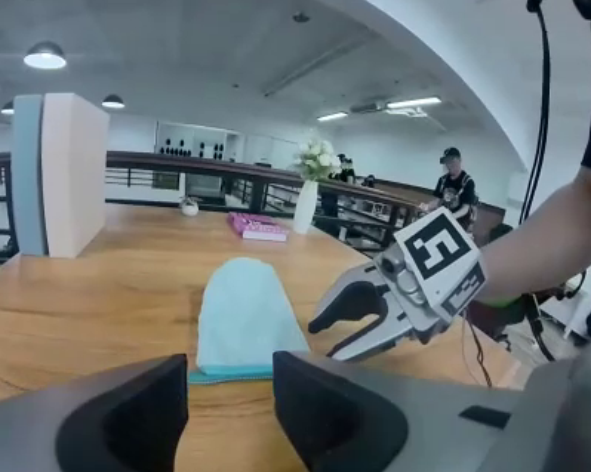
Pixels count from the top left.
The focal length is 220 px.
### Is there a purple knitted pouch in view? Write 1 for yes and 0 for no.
0

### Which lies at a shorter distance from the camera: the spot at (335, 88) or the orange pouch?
I can't answer that: there isn't an orange pouch in the photo.

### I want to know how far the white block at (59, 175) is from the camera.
The image puts the white block at (59, 175) at a depth of 244 millimeters.

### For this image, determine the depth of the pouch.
The distance between the lens and the pouch is 279 millimeters.

